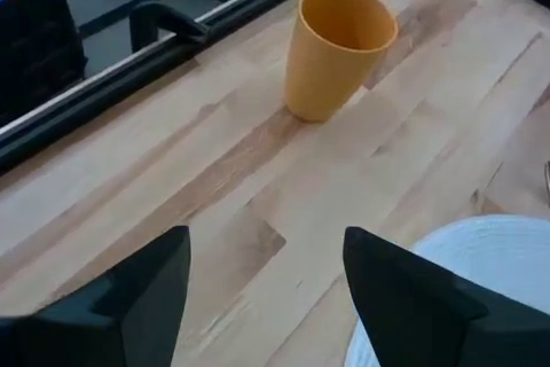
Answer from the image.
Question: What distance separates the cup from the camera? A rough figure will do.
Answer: about 13 inches

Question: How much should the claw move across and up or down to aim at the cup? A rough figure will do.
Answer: 3 inches right, then 3 inches up

